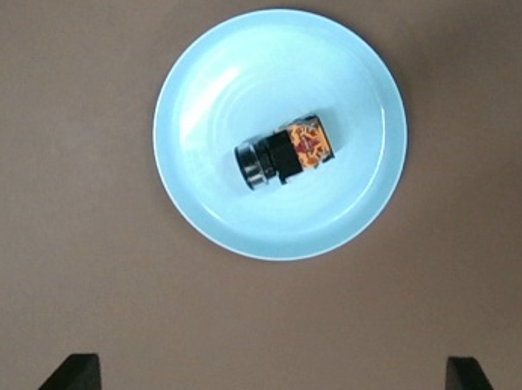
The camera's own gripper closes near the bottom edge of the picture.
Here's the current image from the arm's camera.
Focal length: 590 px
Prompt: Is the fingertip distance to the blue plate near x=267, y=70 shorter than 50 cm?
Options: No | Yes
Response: Yes

